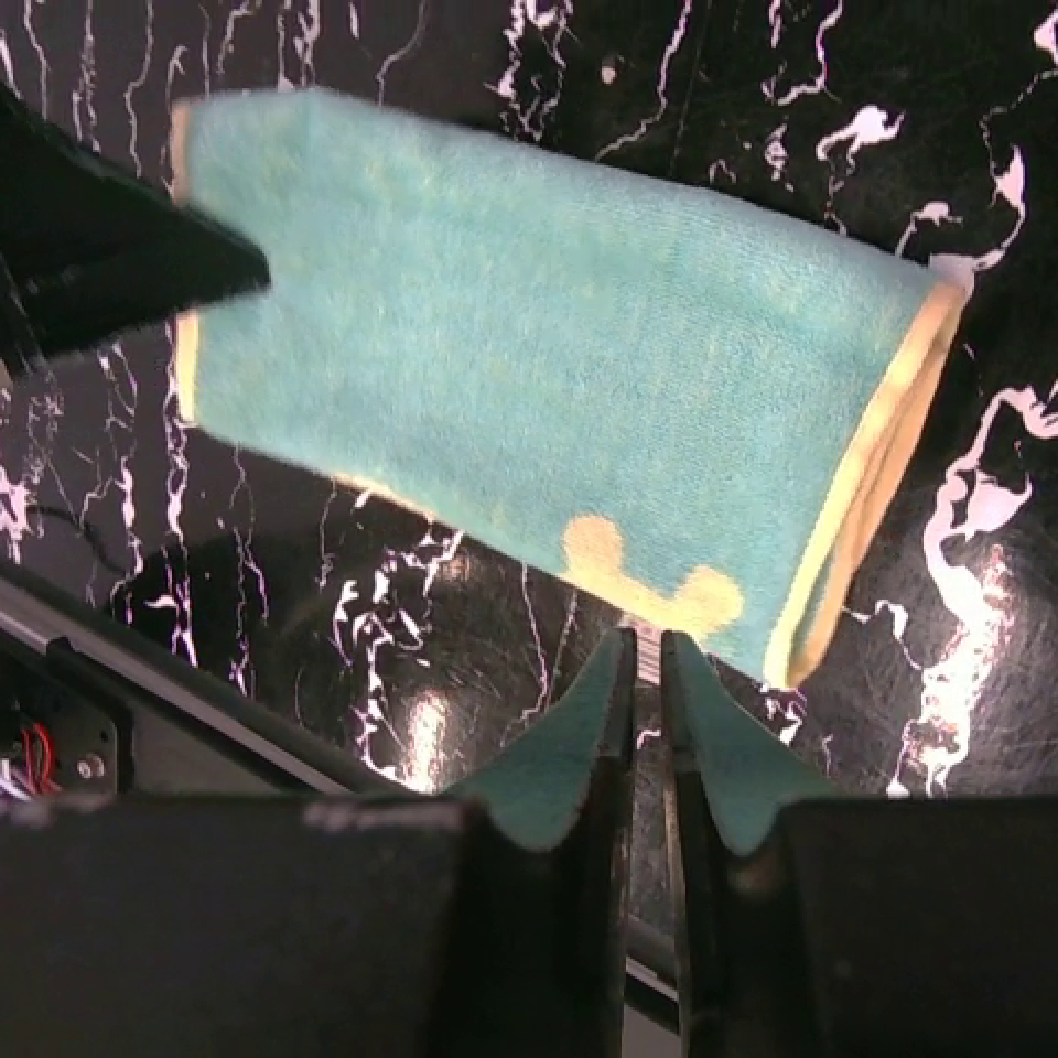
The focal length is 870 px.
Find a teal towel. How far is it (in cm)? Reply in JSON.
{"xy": [660, 386], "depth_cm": 25.7}
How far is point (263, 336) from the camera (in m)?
0.30
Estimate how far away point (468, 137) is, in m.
0.27
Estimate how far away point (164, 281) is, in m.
0.27
